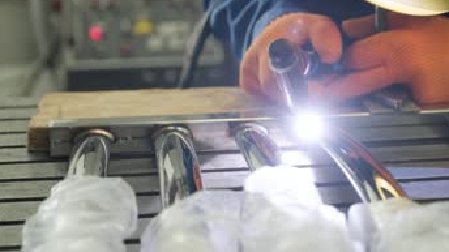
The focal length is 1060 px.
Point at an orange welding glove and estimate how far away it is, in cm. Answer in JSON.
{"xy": [414, 59], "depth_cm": 110.1}
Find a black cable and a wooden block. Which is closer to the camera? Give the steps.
Black cable: at (208, 30), depth ≈ 147.1 cm
Wooden block: at (135, 106), depth ≈ 110.4 cm
Compare the depths: 110.4 < 147.1
Answer: wooden block
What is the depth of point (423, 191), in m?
0.946
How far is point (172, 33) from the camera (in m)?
2.584
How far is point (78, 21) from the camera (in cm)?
251.9
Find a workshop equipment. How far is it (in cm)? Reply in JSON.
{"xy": [135, 22], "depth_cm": 255.5}
